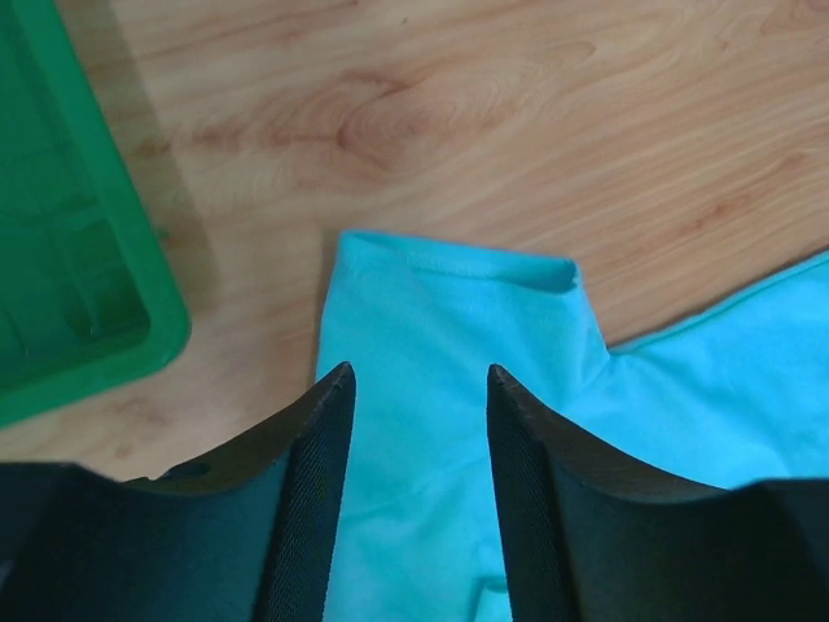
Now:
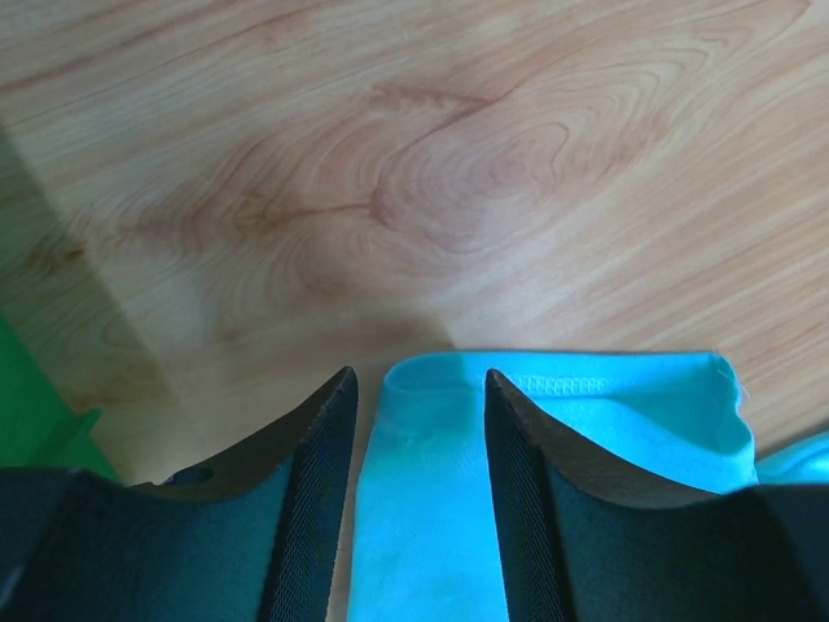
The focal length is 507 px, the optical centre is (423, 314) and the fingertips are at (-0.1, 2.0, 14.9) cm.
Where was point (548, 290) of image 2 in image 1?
[449, 202]
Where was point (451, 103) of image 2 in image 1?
[385, 84]
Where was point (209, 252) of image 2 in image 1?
[241, 155]
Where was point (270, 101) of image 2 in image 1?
[283, 75]
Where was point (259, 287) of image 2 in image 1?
[269, 179]
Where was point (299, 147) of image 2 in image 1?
[298, 100]
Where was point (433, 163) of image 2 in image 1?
[375, 117]
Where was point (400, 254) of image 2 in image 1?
[354, 168]
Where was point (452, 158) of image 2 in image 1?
[386, 115]
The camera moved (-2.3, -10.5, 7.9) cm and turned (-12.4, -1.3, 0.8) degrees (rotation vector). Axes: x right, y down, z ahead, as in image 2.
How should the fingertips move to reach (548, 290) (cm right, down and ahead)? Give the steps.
Match in image 1: (449, 202)
Lens distortion: small
Without the rotation = (449, 202) rotated by (12.4, 1.3, -0.8) degrees = (461, 78)
Shift in y = 78 - 290 = -212 px
Pixels from centre = 78 - 314 = -236 px
Depth = (focal length * move down - pixels from centre * move ahead) / shift = (507 * (-10.5) - (-236) * 7.9) / (-212) = (-5323.5 - (-1864.4)) / (-212) = -3459.1 / (-212) = 16.3 cm
Right of the camera = (x - centre x) * depth / focal length = (548 - 423) * 16.3 / 507 = 4.0 cm
Down from the camera = (y - centre y) * depth / focal length = (290 - 314) * 16.3 / 507 = -0.8 cm
From the fingertips = (right, down, depth) - fingertips = (4.0, -0.8, 16.3) - (-0.1, 2.0, 14.9) = (4.1, -2.8, 1.4) cm
Would the fingertips close on that exact spot? no
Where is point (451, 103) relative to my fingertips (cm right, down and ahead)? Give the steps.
Match in image 1: (385, 84)
Lens distortion: small
Without the rotation = (385, 84) rotated by (12.4, 1.3, -0.8) degrees = (388, -64)
Shift in y = -64 - 103 = -167 px
Pixels from centre = -64 - 314 = -378 px
Depth = (focal length * move down - pixels from centre * move ahead) / shift = (507 * (-10.5) - (-378) * 7.9) / (-167) = (-5323.5 - (-2986.2)) / (-167) = -2337.3 / (-167) = 14.0 cm
Right of the camera = (x - centre x) * depth / focal length = (451 - 423) * 14.0 / 507 = 0.8 cm
Down from the camera = (y - centre y) * depth / focal length = (103 - 314) * 14.0 / 507 = -5.8 cm
From the fingertips = (right, down, depth) - fingertips = (0.8, -5.8, 14.0) - (-0.1, 2.0, 14.9) = (0.9, -7.8, -0.9) cm
Would the fingertips close on that exact spot? no
